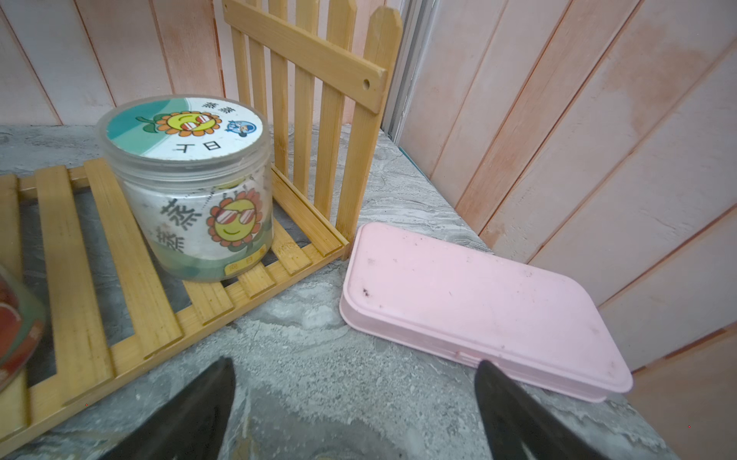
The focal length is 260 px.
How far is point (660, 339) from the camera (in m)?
0.215
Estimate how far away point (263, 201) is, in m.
0.169
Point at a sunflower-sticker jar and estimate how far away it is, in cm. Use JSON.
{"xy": [185, 147], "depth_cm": 12.9}
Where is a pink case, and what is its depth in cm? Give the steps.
Location: (446, 299)
Edges: (348, 270), (618, 351)
Size in the image = sqrt((618 - 348)**2 + (351 - 270)**2) = 282 px
Real size ~ 20.3 cm
Distance = focal length * real size / size in the image = 260 * 20.3 / 282 = 18.7 cm
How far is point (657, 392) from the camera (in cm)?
21.7
